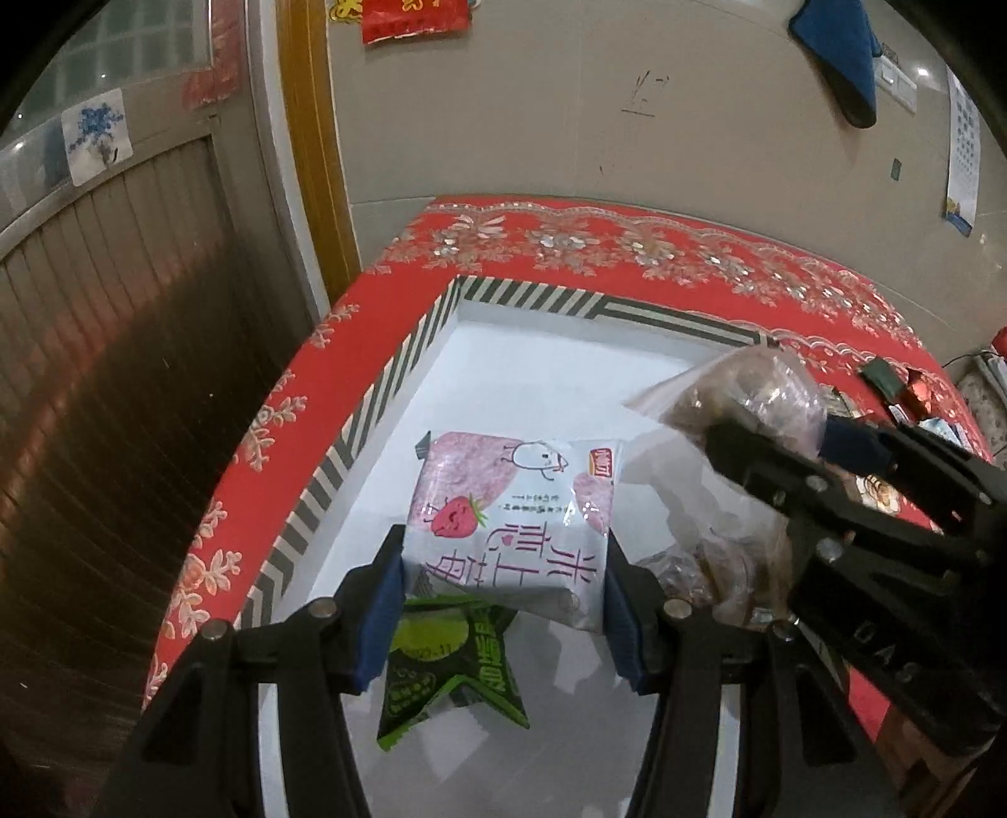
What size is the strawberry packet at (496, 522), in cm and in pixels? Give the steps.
True span ≈ 5.7 cm
Opposite edges: (409, 512), (607, 536)
Apparent span = √((607 - 409)² + (536 - 512)²) = 199 px
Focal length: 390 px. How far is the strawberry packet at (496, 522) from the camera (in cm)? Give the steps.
Depth = focal length × true span / apparent span = 390 × 5.7 / 199 = 11.2 cm
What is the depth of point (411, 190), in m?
0.523
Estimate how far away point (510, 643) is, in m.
0.132
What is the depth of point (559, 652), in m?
0.130
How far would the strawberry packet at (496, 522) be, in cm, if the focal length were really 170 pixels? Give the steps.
Depth = focal length × true span / apparent span = 170 × 5.7 / 199 = 4.9 cm
